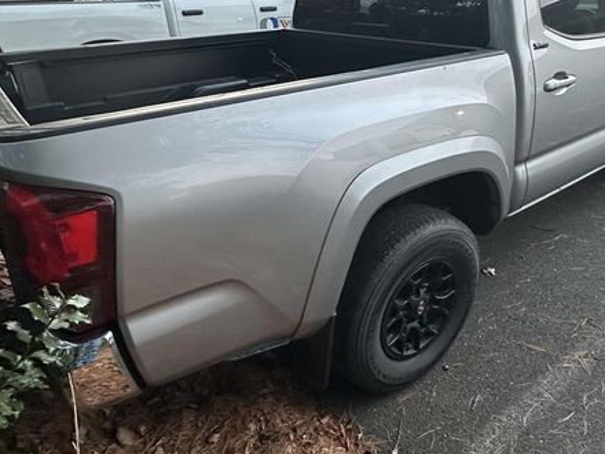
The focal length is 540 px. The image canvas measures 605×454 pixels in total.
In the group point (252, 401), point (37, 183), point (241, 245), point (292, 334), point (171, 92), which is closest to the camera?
point (37, 183)

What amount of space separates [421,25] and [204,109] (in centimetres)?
171

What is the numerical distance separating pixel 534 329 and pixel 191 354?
73.9 inches

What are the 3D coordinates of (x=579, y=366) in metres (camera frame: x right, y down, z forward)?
(1.32, 0.67, 2.49)

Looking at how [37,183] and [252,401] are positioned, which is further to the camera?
[252,401]

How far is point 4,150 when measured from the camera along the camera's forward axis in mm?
1391

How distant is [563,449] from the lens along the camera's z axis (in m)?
2.10

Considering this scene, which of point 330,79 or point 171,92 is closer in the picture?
point 330,79

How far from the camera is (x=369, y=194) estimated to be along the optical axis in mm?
1879

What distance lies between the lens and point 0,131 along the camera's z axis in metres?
1.46

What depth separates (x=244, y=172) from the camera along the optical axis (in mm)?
1587

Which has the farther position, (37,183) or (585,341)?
(585,341)

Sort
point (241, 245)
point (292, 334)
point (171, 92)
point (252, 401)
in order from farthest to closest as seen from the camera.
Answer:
1. point (171, 92)
2. point (252, 401)
3. point (292, 334)
4. point (241, 245)

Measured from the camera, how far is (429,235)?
218 centimetres

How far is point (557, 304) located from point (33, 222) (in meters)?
2.65

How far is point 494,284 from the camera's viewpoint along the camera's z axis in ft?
10.4

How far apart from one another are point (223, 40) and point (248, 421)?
7.40 ft

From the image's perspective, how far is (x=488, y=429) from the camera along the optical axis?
7.26 feet

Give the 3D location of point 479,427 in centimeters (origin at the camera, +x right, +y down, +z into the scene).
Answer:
(74, 83, 223)

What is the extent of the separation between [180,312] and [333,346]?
0.75 meters

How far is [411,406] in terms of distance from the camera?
2377mm

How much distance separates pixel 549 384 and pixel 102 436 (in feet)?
6.19

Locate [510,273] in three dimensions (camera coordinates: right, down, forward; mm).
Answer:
(1303, 288, 3268)
